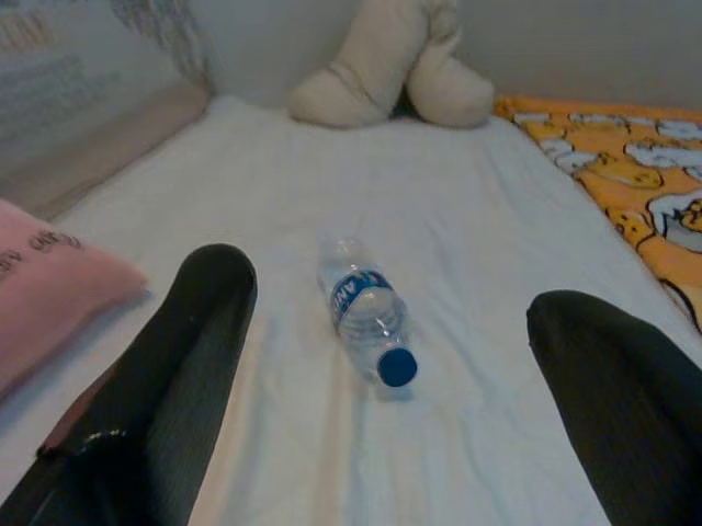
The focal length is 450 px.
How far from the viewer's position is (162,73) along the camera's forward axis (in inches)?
36.76

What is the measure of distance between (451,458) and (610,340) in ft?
0.884

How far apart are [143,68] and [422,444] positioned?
88.3 cm

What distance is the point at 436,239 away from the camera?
1.907ft

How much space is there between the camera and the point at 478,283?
50.0cm

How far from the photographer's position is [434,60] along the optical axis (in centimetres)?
97.6

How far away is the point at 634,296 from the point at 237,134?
77.0 centimetres

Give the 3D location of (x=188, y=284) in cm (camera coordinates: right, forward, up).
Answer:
(-3.1, 8.5, -0.3)

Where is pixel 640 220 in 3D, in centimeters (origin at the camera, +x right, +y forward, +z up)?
(40.3, 62.3, 6.7)

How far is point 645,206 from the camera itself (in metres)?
0.663

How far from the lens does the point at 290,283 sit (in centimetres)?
48.4

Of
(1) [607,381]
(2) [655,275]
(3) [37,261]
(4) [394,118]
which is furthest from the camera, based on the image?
(4) [394,118]

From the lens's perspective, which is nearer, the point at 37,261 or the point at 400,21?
the point at 37,261

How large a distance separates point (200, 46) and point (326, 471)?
43.51 inches

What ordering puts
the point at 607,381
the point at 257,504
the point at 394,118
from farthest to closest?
the point at 394,118
the point at 257,504
the point at 607,381

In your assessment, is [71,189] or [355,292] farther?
[71,189]

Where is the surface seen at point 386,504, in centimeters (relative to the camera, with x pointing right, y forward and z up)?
(2.2, 28.7, -15.1)

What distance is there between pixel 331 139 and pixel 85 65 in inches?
17.38

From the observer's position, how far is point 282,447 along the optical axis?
0.319 m

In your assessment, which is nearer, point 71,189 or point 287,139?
point 71,189

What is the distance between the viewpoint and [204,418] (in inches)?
2.93

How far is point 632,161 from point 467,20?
1.712 ft

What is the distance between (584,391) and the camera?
0.273 ft
